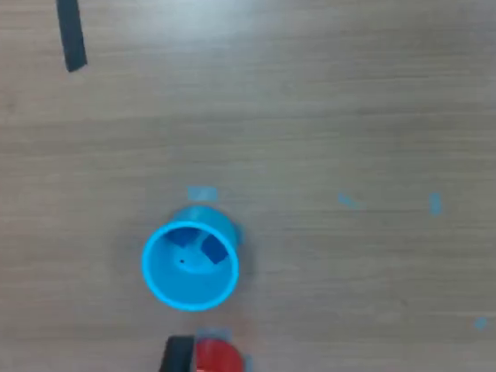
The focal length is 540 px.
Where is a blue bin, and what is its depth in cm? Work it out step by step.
Position in the image: (190, 260)
Edges: (158, 298), (232, 223)
Size in the image = √((232 - 158)² + (298 - 223)²) = 105 px
Physical size ≈ 11.1 cm
Distance from the camera = focal length × physical size / size in the image = 540 × 11.1 / 105 = 57.1 cm
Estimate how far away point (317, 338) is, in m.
0.639
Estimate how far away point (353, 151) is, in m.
0.577
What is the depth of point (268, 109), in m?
0.574
